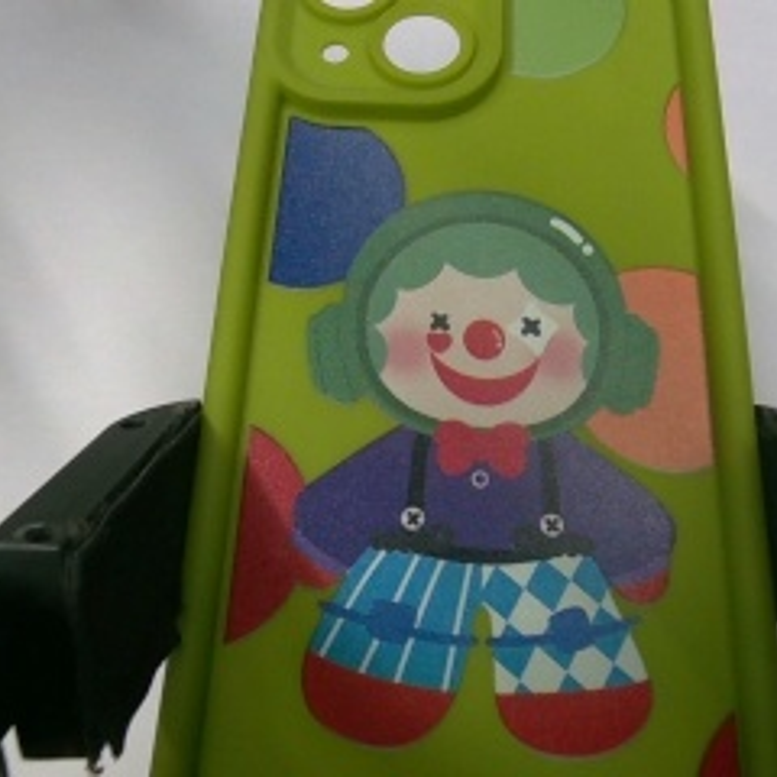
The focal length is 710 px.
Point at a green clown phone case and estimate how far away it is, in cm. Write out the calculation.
Location: (480, 603)
Edges: (208, 388), (746, 388)
Size in the image = 746 - 208 = 538 px
Actual size: about 6.3 cm
Depth = focal length * actual size / size in the image = 710 * 6.3 / 538 = 8.3 cm
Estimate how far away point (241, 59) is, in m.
0.20
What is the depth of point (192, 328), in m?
0.17
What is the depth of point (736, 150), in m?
0.18
